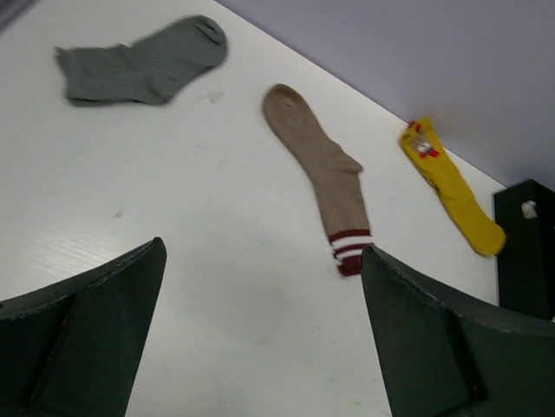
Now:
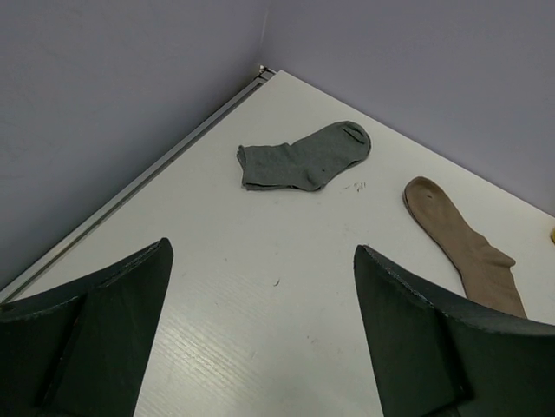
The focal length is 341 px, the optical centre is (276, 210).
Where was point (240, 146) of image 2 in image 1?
[59, 48]
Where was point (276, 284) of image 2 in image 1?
[118, 216]
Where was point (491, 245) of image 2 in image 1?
[344, 152]
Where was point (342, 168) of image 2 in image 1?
[194, 75]
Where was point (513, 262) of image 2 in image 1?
[361, 168]
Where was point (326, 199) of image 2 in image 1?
[175, 113]
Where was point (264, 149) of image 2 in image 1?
[91, 53]
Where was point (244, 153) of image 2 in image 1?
[66, 58]
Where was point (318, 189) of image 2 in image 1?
[165, 102]
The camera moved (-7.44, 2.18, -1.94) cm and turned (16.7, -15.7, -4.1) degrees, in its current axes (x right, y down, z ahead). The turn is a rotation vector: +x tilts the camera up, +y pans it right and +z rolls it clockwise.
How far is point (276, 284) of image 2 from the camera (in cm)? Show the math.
Match in image 1: (118, 216)
Lens distortion: small
With the camera's turn undone = (118, 216) rotated by (-16.7, 15.7, 4.1) degrees = (214, 307)
Shift in x = 214 − 276 = -62 px
Pixels from centre = 214 − 276 = -62 px
Depth = (focal length × move right − pixels from centre × move ahead) ÷ shift = (341 × (-7.44) − (-62) × (-1.94)) ÷ (-62) = (-2537.04 − 120.28) ÷ (-62) = -2657.32 ÷ (-62) = 42.9 cm
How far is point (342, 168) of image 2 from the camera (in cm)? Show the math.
Match in image 1: (194, 75)
Lens distortion: small
With the camera's turn undone = (194, 75) rotated by (-16.7, 15.7, 4.1) degrees = (297, 181)
Shift in x = 297 − 342 = -45 px
Pixels from centre = 297 − 276 = 21 px
Depth = (focal length × move right − pixels from centre × move ahead) ÷ shift = (341 × (-7.44) − 21 × (-1.94)) ÷ (-45) = (-2537.04 − (-40.74)) ÷ (-45) = -2496.3 ÷ (-45) = 55.5 cm
